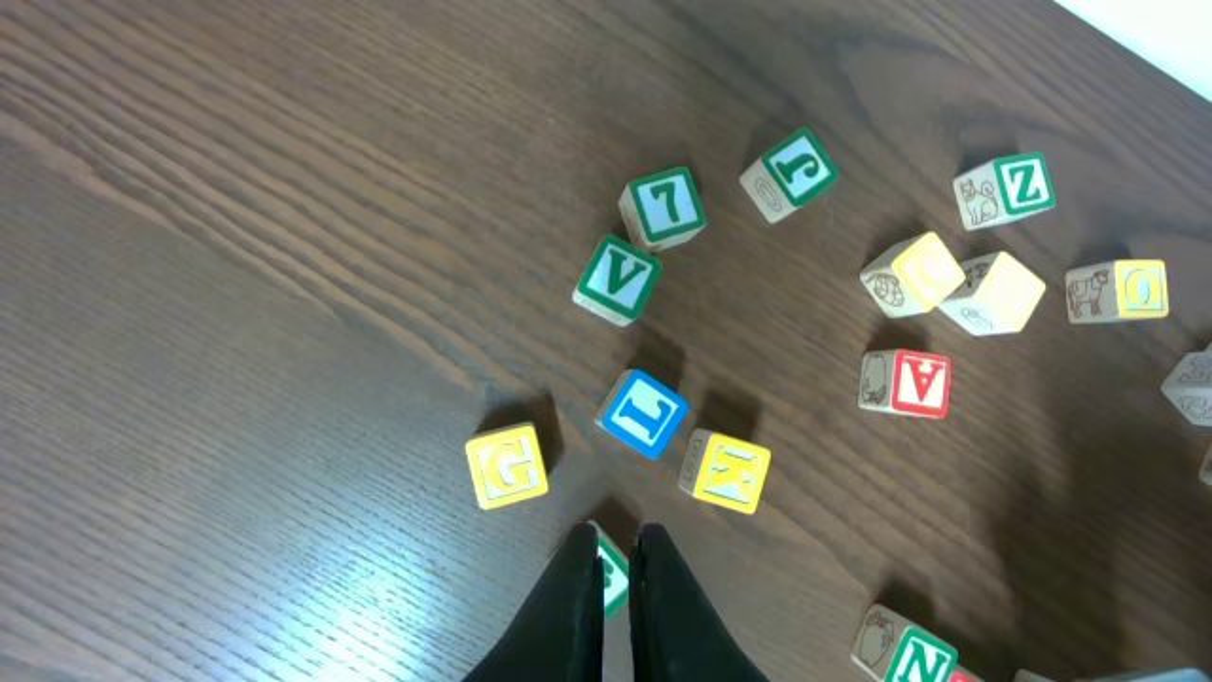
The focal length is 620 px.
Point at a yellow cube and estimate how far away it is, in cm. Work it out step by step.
Position in the image: (502, 451)
Opposite edges: (498, 431), (515, 501)
Size in the image = sqrt((515 - 498)**2 + (501 - 431)**2) = 72 px
True size ~ 3.1 cm
Depth = focal length * true size / size in the image = 620 * 3.1 / 72 = 26.7 cm
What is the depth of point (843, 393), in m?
0.317
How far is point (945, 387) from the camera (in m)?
0.292
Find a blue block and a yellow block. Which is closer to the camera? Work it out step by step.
Blue block: pixel (641, 415), depth ~ 27.1 cm
Yellow block: pixel (1142, 294), depth ~ 31.1 cm
Compare the depths: 27.1 < 31.1
Answer: blue block
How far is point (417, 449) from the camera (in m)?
0.287
